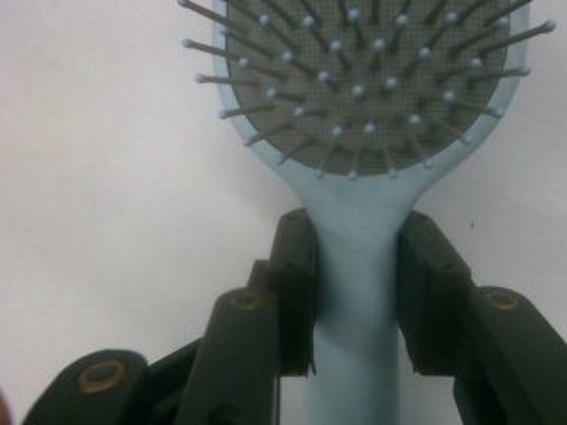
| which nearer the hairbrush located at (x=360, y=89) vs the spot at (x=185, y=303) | hairbrush located at (x=360, y=89) |
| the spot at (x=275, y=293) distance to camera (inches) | 3.0 |
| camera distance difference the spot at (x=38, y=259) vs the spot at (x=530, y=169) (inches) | 1.8 |
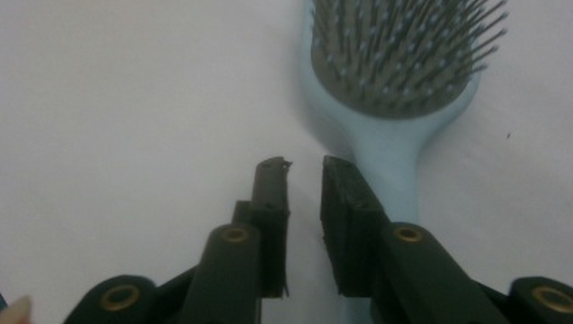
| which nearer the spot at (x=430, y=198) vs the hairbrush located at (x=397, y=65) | hairbrush located at (x=397, y=65) |
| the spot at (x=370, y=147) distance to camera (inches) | 3.8 |
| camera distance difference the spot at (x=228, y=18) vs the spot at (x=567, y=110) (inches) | 1.1 |
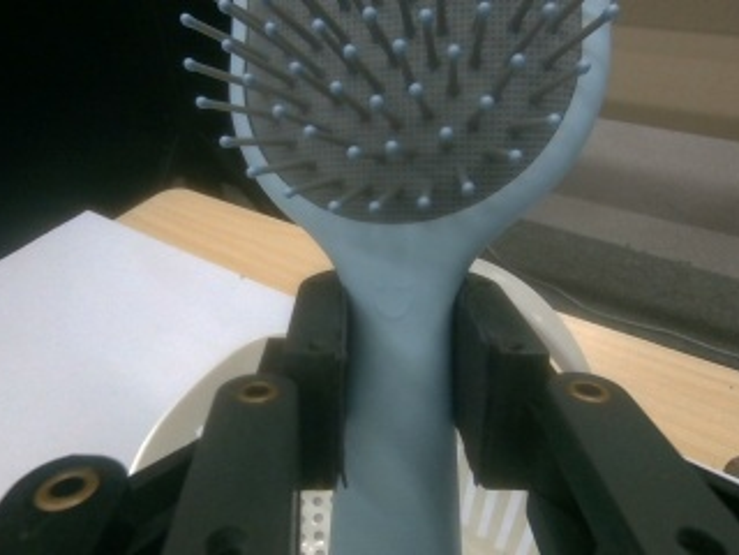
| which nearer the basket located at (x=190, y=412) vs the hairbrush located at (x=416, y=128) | hairbrush |
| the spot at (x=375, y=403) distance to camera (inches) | 3.6 |
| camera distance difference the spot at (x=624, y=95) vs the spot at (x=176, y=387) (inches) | 41.4 |
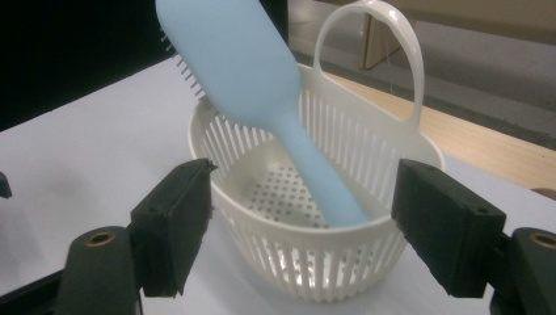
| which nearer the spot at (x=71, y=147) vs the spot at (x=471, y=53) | spot at (x=71, y=147) |
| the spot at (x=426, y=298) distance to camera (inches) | 7.6 |
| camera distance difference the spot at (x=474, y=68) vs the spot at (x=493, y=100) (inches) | 9.0 |
